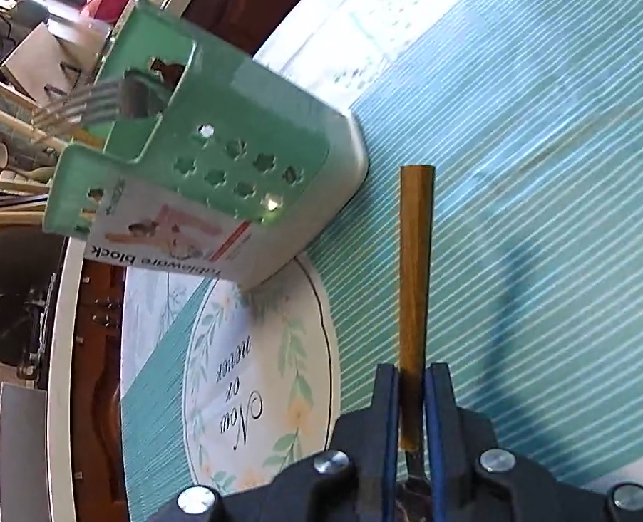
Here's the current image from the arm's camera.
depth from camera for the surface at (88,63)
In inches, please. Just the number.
45.2
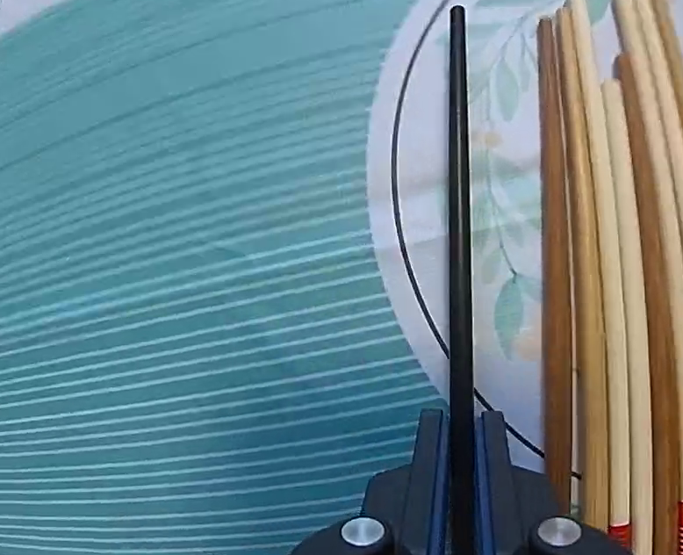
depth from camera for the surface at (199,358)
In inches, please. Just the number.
6.0
